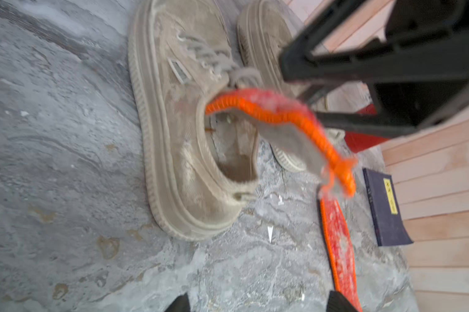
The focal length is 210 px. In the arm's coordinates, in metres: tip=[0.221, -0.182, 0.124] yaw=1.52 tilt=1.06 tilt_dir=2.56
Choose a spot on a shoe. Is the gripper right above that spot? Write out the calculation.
Shoe: pixel (199, 151)
Going straight down, the gripper lands at: (171, 289)
Offset right in the picture ≈ -0.019 m, ignoring height (the point only appears right of the landing spot because of the viewpoint)
Offset up in the picture ≈ 0.083 m
Picture right, in the arm's axes = (cos(yaw), sin(yaw)) = (cos(1.52), sin(1.52)) = (0.051, 0.999)
Picture up, in the arm's axes = (-sin(yaw), cos(yaw)) = (-0.999, 0.051)
Move = offset right × picture right + offset up × picture up = -0.019 × (0.051, 0.999) + 0.083 × (-0.999, 0.051) = (-0.084, -0.015) m
Goal = tip + move = (0.221, -0.182) + (-0.084, -0.015) = (0.137, -0.197) m
Distance to move = √((-0.084)² + (-0.015)²) = 0.085 m
Lined up (within 0.02 m)? 0.085 ≥ 0.02, so no
